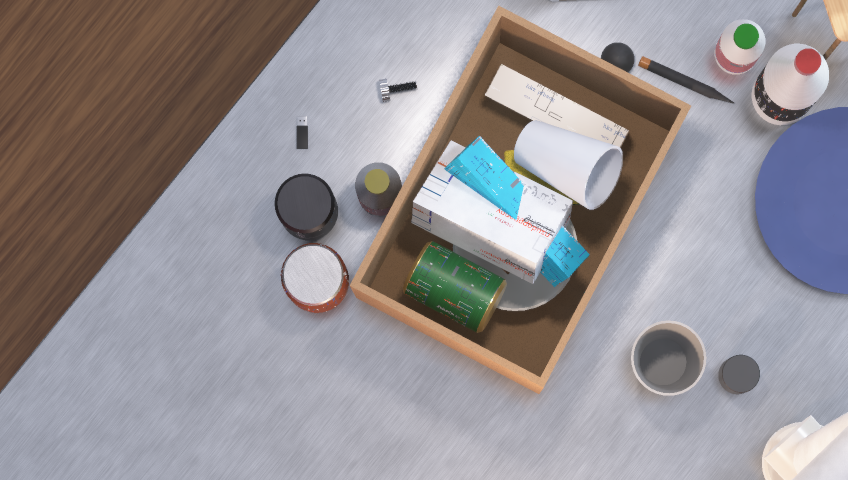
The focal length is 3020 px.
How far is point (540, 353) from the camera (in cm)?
379.2
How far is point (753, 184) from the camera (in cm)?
380.9
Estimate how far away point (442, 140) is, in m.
3.719
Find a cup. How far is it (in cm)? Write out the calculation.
Location: (668, 358)
Edge pixels: (631, 358), (705, 358)
Apparent size = 705 - 631 = 74 px
Real size: about 9.3 cm
Depth = focal length * real size / apparent size = 3020 * 9.3 / 74 = 379.5 cm
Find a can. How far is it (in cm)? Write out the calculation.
Location: (306, 206)
Edge pixels: (280, 220), (332, 194)
Apparent size = sqrt((332 - 280)^2 + (220 - 194)^2) = 58 px
Real size: about 7.1 cm
Depth = focal length * real size / apparent size = 3020 * 7.1 / 58 = 369.7 cm
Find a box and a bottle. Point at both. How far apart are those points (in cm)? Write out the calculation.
Box: at (551, 107), depth: about 372.2 cm
Bottle: at (790, 84), depth: about 359.3 cm
Offset across the image: about 28.0 cm
Depth offset = 372.2 - 359.3 = 12.9 cm
Total distance = sqrt(offset across the image^2 + depth offset^2) = sqrt(28.0^2 + 12.9^2) = 30.8 cm
